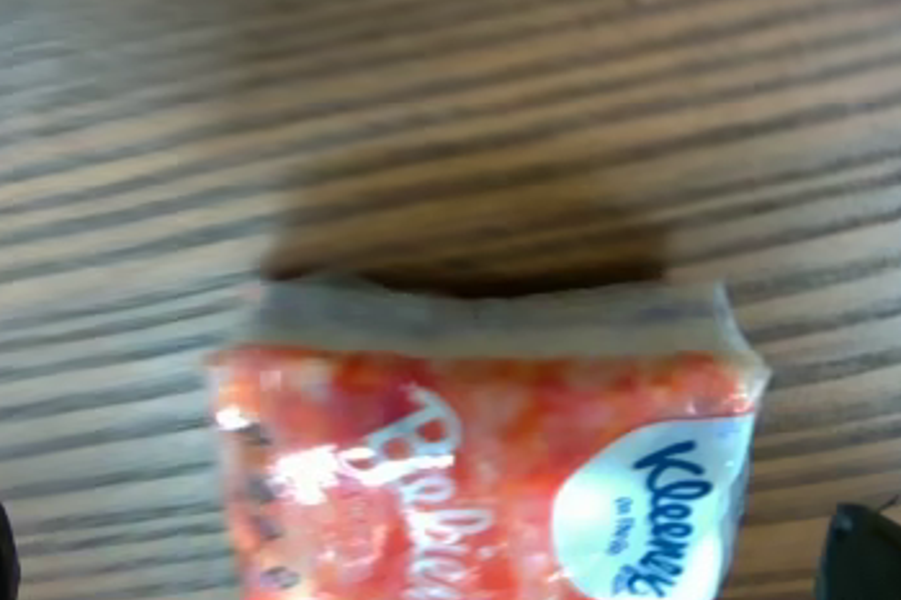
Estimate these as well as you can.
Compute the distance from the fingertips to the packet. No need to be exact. It's 17 mm.
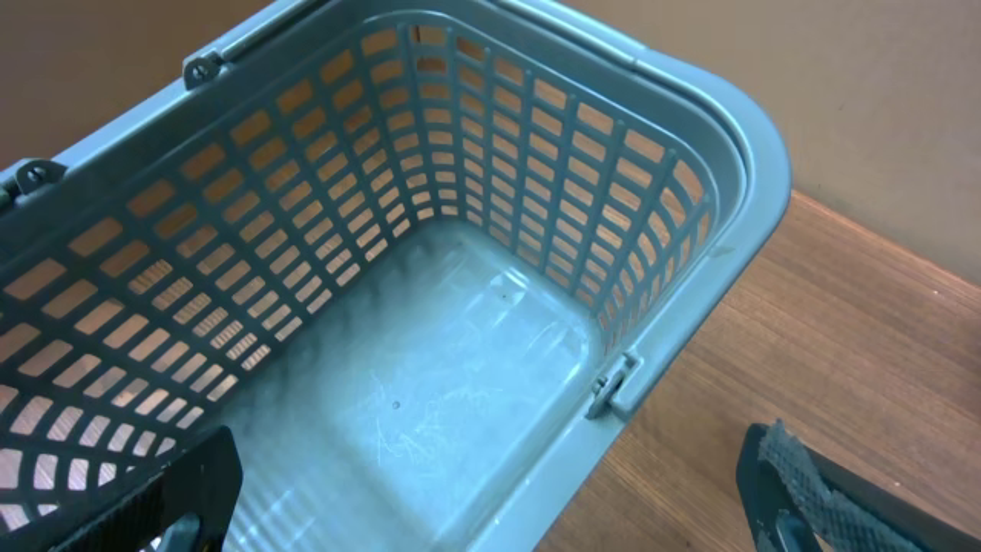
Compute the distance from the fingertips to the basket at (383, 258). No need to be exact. It's 418 mm.
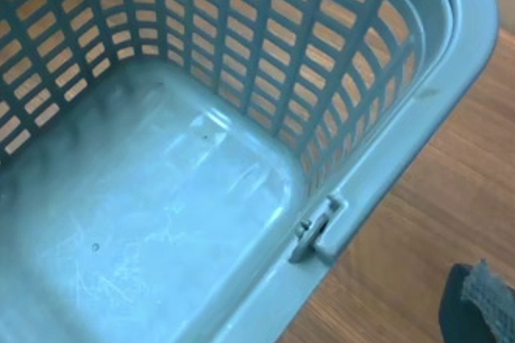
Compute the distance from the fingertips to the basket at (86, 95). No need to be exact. It's 419 mm.
